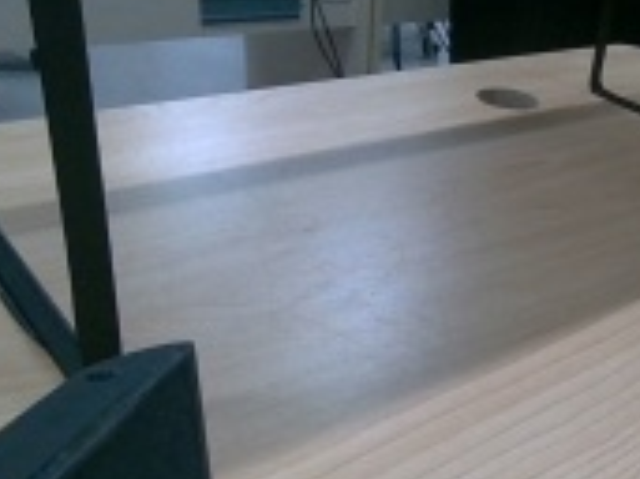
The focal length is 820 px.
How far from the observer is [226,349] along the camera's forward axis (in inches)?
15.80

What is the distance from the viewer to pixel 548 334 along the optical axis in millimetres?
413

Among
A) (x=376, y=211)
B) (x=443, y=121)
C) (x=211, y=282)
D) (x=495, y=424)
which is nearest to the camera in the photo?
(x=495, y=424)

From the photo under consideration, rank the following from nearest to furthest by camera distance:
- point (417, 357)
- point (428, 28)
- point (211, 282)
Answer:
point (417, 357) < point (211, 282) < point (428, 28)

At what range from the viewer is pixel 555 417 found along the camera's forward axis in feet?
1.156

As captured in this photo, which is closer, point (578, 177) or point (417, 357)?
point (417, 357)

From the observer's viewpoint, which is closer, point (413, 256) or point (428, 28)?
point (413, 256)

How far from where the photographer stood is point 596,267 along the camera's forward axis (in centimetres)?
47.7

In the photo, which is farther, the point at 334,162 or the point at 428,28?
the point at 428,28

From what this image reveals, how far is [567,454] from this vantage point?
33.0 cm

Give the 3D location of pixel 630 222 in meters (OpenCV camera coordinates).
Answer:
(0.212, -0.013, 0.535)

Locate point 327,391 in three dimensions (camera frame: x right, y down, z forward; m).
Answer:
(0.004, 0.069, 0.372)

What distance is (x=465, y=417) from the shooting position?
1.159 feet

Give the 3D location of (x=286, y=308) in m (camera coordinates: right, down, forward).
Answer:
(-0.016, 0.036, 0.434)

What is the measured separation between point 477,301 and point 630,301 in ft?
0.298

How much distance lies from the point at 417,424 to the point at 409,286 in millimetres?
121

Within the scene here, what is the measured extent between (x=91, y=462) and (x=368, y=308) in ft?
1.198

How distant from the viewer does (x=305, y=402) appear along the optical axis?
0.364 metres

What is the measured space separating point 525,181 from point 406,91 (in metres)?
0.204

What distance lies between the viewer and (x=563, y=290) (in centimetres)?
45.5

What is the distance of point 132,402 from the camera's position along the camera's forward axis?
81 millimetres

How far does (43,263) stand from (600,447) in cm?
30.8

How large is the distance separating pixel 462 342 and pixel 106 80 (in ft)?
7.279
